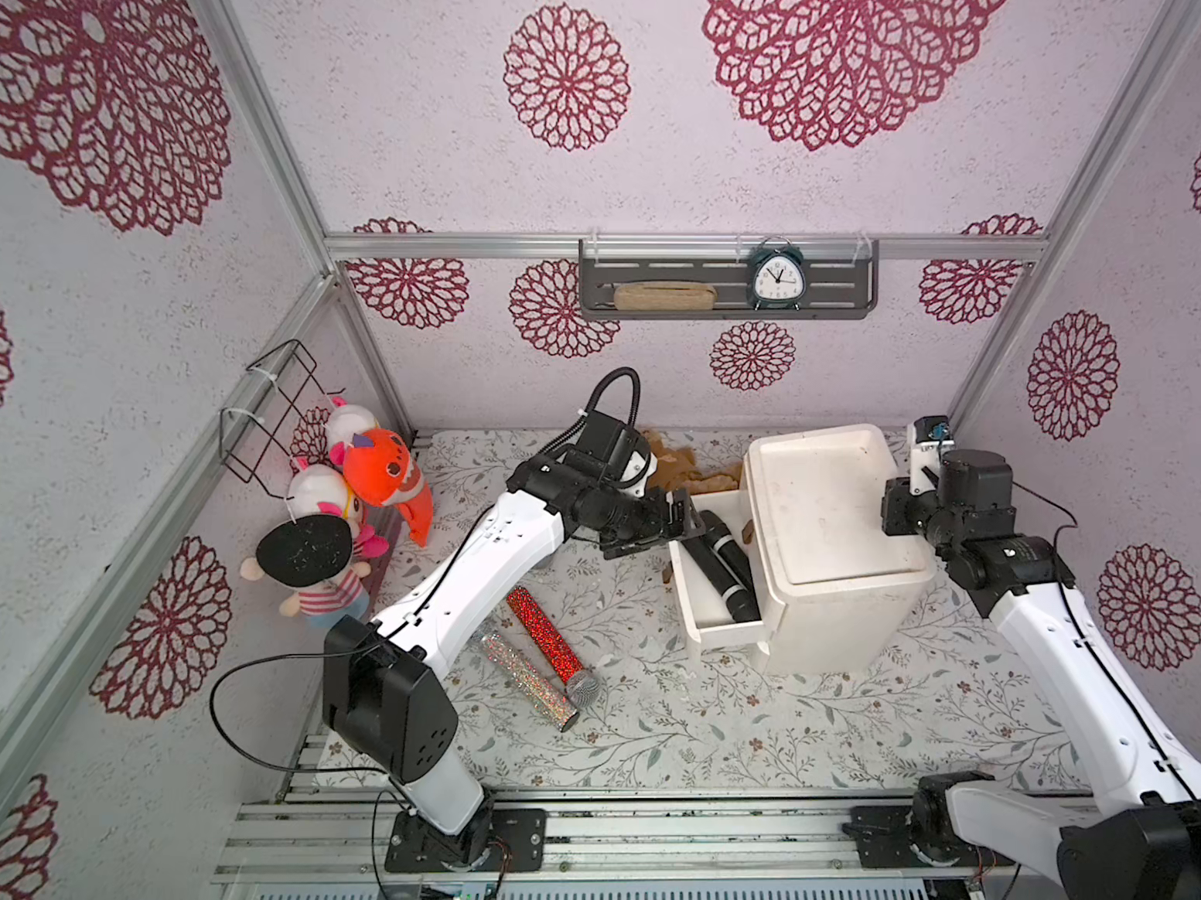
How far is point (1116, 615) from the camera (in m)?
0.853
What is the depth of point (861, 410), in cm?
125.9
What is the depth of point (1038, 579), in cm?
51.8
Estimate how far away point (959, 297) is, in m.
1.047
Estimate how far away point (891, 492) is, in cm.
69.6
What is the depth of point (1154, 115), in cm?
77.8
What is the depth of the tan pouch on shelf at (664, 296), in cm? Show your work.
Endpoints: (612, 296), (717, 296)
Actual size ≈ 16.6 cm
Size in the image = 717 - 612 = 105 px
Focal length ≈ 580 px
Distance = focal length * actual size / size in the image = 580 * 16.6 / 105 = 91.7 cm
